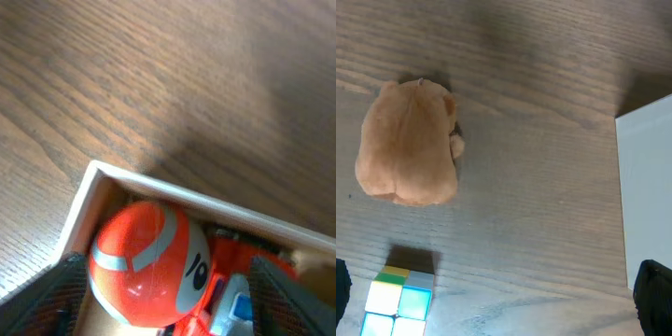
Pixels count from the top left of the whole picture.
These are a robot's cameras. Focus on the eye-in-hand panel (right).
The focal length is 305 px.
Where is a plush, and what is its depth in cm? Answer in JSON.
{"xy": [409, 145], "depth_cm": 22.6}
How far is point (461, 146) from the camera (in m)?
0.291
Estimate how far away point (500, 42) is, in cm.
32.7
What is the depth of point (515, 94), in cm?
32.5
